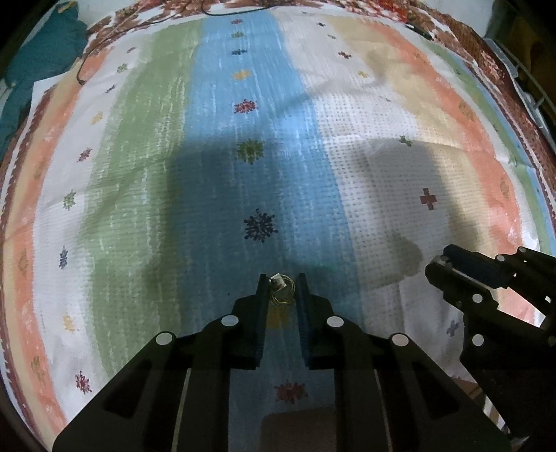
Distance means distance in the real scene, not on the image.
(1) Please determine how far apart pixel x=116, y=222 and pixel x=281, y=345 are. Roughly is fine.
Solution: 152 millimeters
(2) Please determine how far apart pixel x=252, y=285 and pixel x=174, y=270 are. Roughly is fine.
Solution: 53 millimeters
(3) Please determine how far apart pixel x=174, y=312 and pixel x=318, y=331 are. Roughly is fine.
Solution: 97 millimeters
(4) Camera distance of pixel x=318, y=331? Roughly is fine.
Solution: 73 millimeters
(5) How much distance separates the camera from pixel x=252, y=285? Roughly is fine.
Solution: 130 millimeters
